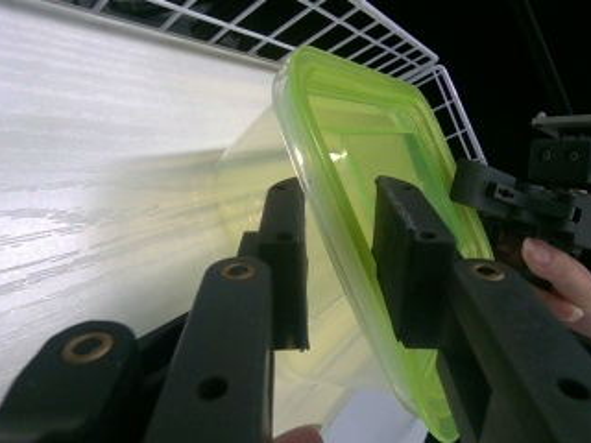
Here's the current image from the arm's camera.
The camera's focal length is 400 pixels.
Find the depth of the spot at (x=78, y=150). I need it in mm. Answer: 106 millimeters
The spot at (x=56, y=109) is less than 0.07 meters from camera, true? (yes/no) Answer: no
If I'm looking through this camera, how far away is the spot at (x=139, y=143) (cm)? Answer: 12.1 centimeters
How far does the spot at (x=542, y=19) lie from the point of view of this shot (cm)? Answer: 106.1 centimeters
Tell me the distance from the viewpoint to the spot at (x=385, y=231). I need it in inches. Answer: 3.7 inches
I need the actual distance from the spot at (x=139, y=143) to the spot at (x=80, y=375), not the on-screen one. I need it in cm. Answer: 8.4 centimeters
